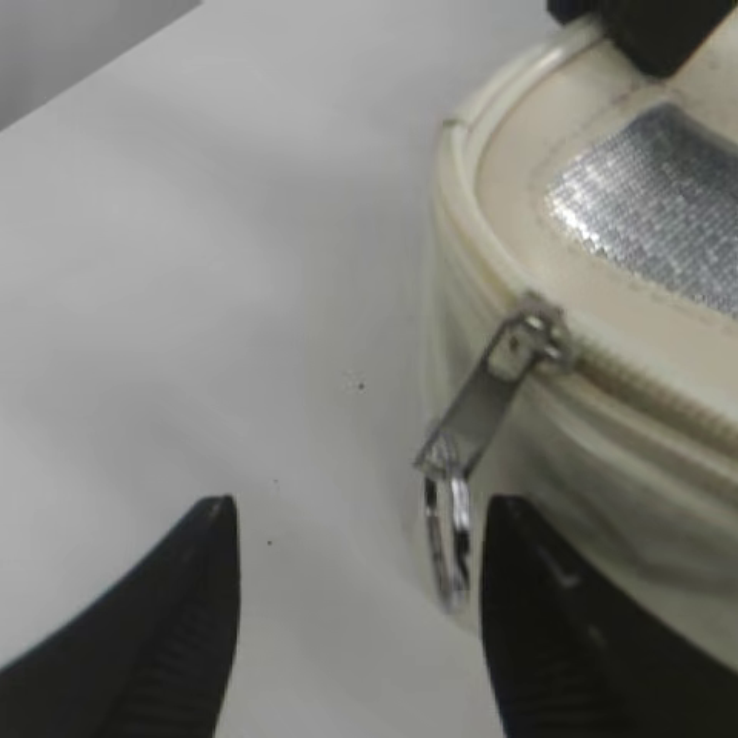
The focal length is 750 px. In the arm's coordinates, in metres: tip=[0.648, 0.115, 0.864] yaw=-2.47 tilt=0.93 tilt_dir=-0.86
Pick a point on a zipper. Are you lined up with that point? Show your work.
Zipper: pixel (688, 412)
Spot straight below the gripper: (370, 659)
Error right in the image ≈ 0.040 m
Error up in the image ≈ 0.002 m
Image right, in the arm's axes = (cos(yaw), sin(yaw)) = (cos(-2.47), sin(-2.47)) = (-0.783, -0.622)
Image up, in the arm's axes = (-sin(yaw), cos(yaw)) = (0.622, -0.783)
Move = error right · image right + error up · image up = 0.040 · (-0.783, -0.622) + 0.002 · (0.622, -0.783) = (-0.030, -0.026) m
New position = tip + move = (0.648, 0.115) + (-0.030, -0.026) = (0.618, 0.089) m
Distance to move = √((-0.030)² + (-0.026)²) = 0.040 m
Lined up (within 0.02 m)? 0.040 ≥ 0.02, so no
